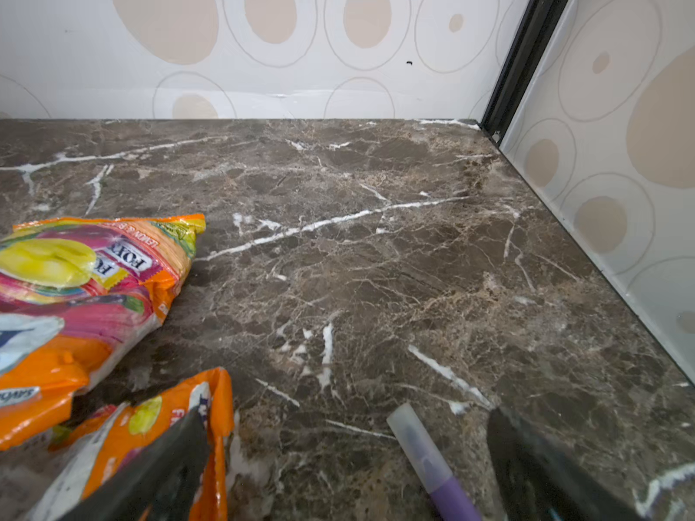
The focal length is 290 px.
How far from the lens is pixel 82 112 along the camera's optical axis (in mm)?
370

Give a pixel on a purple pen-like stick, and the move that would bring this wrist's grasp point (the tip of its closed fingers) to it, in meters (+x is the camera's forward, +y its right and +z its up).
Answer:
(427,465), offset (0.047, 0.039, -0.043)

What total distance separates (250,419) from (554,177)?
41.5 cm

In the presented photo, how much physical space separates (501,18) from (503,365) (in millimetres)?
395

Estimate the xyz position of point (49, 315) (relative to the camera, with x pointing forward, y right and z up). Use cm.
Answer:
(13.5, -13.8, -2.4)

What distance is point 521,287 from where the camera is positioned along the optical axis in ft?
0.750

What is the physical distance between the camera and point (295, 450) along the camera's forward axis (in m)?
0.152

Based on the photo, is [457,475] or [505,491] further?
[457,475]

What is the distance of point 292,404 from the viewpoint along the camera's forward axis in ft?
0.544

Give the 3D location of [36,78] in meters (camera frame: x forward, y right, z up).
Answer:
(0.341, -0.365, 0.199)

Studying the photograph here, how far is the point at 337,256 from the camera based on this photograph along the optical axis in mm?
236

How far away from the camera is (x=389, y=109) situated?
422mm

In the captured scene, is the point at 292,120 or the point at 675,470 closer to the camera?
the point at 675,470

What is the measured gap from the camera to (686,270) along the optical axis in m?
0.245

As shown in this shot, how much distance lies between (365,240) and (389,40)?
27.0 cm

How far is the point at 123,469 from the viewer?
0.068m

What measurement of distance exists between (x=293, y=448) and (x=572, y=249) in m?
0.270

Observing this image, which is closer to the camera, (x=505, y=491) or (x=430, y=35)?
(x=505, y=491)
